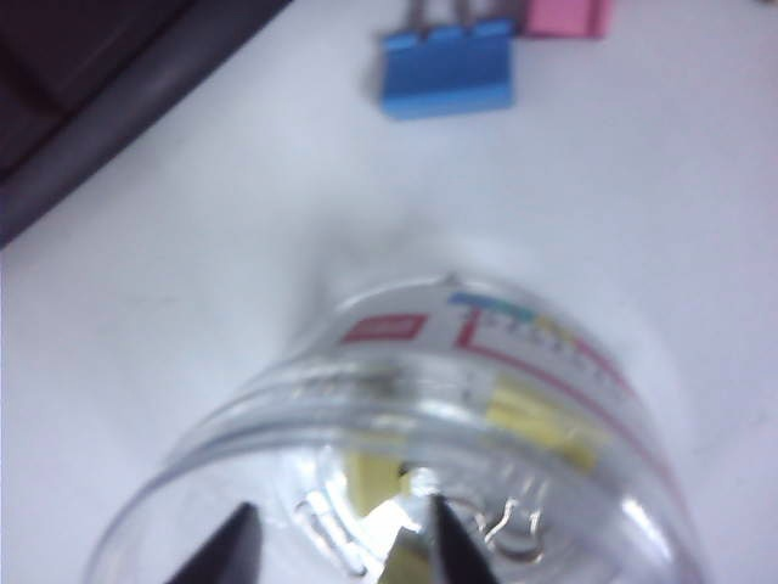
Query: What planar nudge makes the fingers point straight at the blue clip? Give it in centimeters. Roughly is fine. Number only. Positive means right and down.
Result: 2, -7
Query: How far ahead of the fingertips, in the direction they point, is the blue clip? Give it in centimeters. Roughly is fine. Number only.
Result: 5
